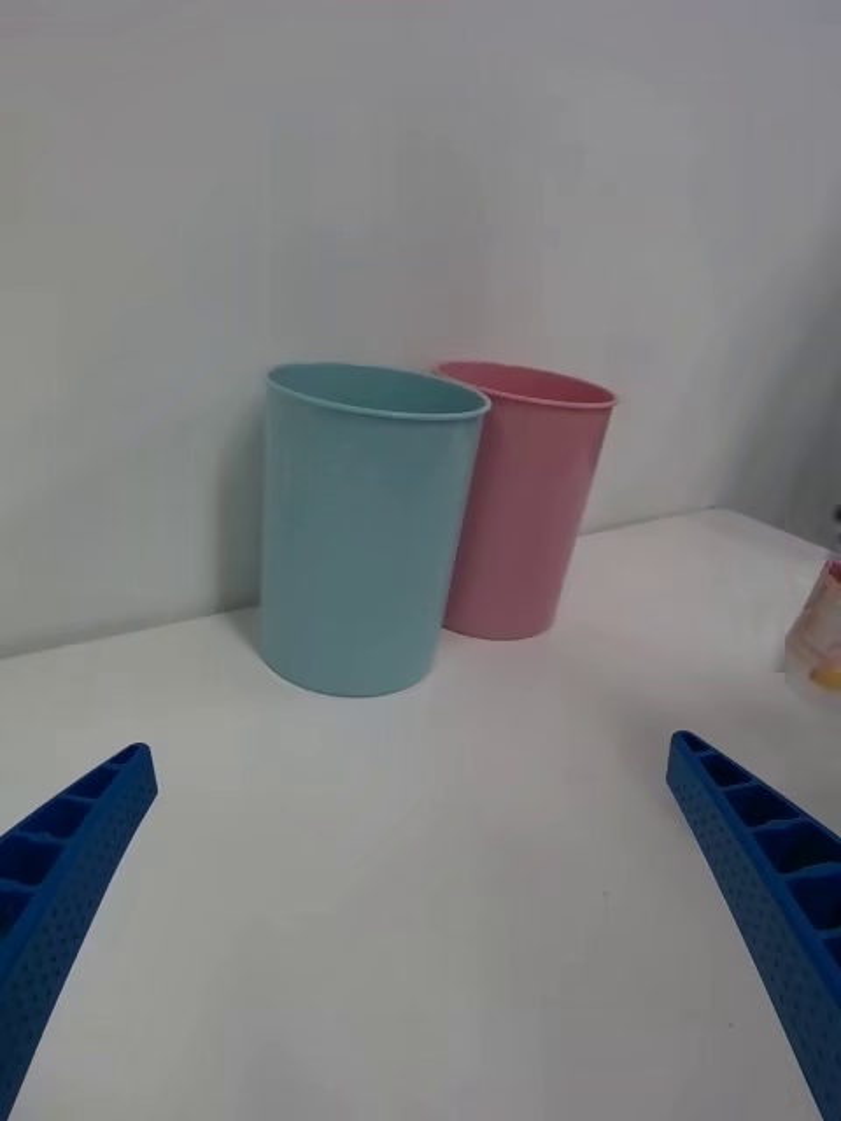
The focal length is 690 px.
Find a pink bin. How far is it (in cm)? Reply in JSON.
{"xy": [522, 501], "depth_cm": 56.4}
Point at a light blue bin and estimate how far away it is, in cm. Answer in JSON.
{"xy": [365, 528], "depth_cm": 45.6}
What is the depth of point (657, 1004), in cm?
32.4
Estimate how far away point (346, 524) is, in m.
0.455
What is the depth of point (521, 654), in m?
0.605
